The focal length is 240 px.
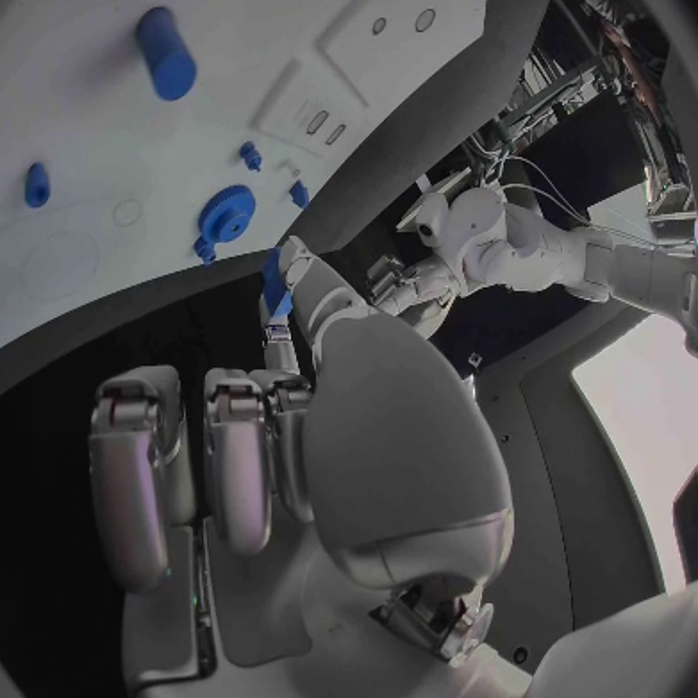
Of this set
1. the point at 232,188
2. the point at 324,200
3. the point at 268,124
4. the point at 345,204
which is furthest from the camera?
the point at 345,204

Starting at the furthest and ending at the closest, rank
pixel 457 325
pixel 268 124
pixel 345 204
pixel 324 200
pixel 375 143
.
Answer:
pixel 457 325 → pixel 345 204 → pixel 324 200 → pixel 375 143 → pixel 268 124

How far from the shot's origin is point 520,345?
295.1 centimetres

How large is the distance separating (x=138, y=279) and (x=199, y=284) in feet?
0.418

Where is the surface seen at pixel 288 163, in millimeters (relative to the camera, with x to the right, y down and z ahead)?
(-58, -150, 209)

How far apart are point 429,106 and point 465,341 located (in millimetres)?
3400

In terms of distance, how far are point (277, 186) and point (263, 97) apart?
0.366 feet

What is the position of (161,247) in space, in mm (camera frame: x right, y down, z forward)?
(-170, -75, 170)

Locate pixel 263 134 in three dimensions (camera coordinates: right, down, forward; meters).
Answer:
(-0.065, -0.138, 0.154)

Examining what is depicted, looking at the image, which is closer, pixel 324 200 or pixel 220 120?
pixel 220 120

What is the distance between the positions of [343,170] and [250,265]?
0.661 ft

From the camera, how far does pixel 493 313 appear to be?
3029mm

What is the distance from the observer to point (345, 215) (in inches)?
19.48

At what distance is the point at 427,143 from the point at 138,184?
1.586ft

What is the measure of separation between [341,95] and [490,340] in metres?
3.598

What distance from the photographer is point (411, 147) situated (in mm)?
375

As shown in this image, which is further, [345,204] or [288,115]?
[345,204]

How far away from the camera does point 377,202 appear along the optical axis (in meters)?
0.561

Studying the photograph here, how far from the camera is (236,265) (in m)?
0.346

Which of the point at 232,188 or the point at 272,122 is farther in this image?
the point at 232,188

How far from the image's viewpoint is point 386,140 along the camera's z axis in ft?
1.001

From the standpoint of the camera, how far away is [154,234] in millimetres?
150

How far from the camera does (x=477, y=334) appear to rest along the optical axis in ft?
10.485
